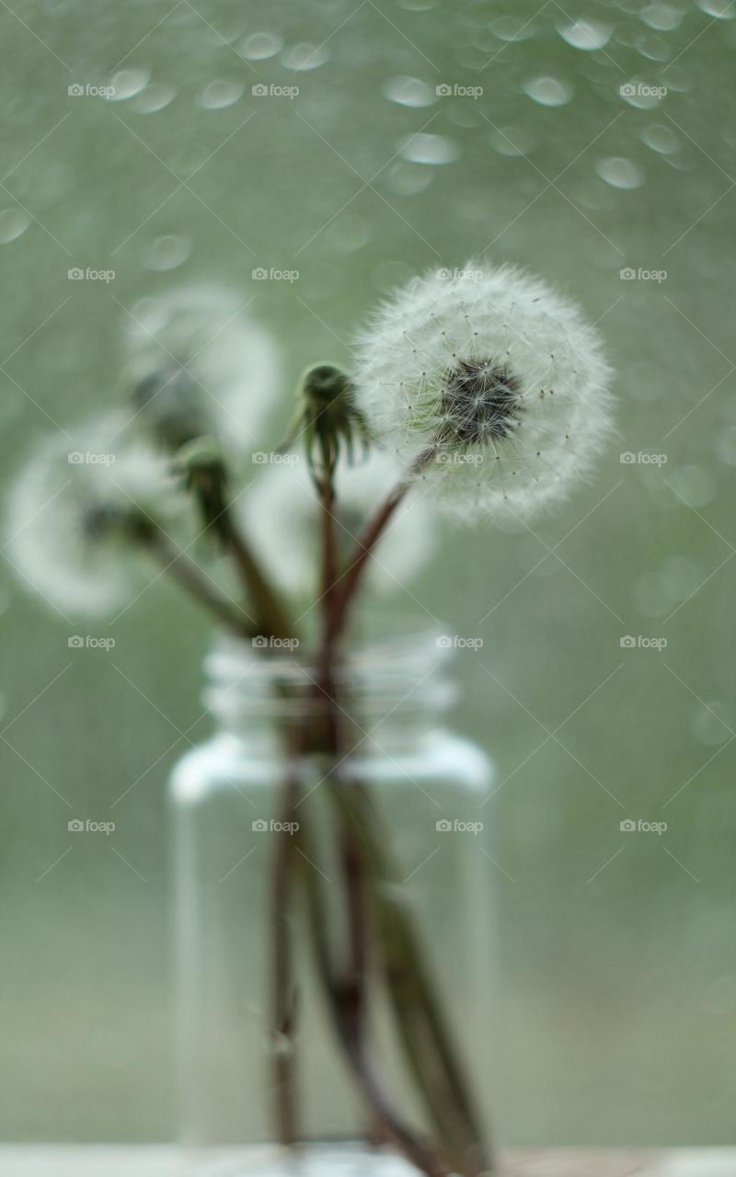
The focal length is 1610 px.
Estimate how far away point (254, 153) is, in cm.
31.5
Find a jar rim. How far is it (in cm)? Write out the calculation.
Pixel: (354, 677)
Edges: (209, 681), (442, 672)
Apparent span = √((442 - 209)² + (681 - 672)²) = 233 px
Actual span ≈ 4.0 cm
Depth = focal length · actual span / apparent span = 1610 · 4.0 / 233 = 27.6 cm
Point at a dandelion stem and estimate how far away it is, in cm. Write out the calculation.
Pixel: (282, 961)
Edges: (282, 1140), (290, 731)
Apparent span = √((290 - 282)² + (1140 - 731)²) = 409 px
Actual span ≈ 7.0 cm
Depth = focal length · actual span / apparent span = 1610 · 7.0 / 409 = 27.6 cm
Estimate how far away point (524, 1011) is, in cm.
32.3
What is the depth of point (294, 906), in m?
0.28
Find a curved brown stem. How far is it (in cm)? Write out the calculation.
Pixel: (370, 544)
Edges: (330, 635), (431, 445)
Apparent span = √((431 - 330)² + (635 - 445)²) = 215 px
Actual span ≈ 3.4 cm
Depth = focal length · actual span / apparent span = 1610 · 3.4 / 215 = 25.5 cm
